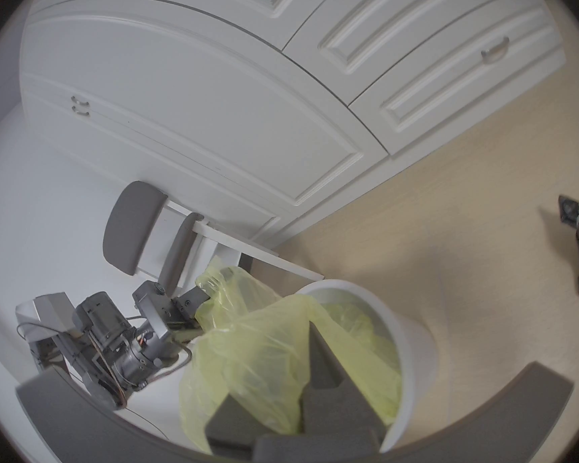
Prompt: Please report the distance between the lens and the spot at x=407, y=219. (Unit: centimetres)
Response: 38.9 cm.

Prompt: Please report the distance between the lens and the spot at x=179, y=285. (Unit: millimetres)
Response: 365 mm.

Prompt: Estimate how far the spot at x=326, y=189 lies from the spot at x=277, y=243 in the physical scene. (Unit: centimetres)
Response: 44.8 cm.

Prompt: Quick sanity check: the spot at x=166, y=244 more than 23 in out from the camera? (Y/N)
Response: Y.

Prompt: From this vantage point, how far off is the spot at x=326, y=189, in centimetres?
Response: 55.0 cm.

